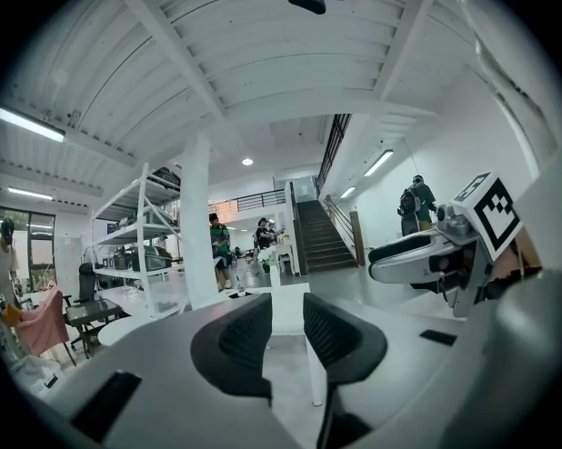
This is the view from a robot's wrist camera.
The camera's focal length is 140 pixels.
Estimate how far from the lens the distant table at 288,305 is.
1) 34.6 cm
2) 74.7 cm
2)

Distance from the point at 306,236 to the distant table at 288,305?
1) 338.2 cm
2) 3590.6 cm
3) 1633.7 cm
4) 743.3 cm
1)

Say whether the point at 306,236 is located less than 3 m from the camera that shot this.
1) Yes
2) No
2)

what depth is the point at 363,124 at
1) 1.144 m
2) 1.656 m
2)

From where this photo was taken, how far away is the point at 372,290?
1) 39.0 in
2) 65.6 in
2)

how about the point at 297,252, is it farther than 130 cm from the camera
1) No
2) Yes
2)

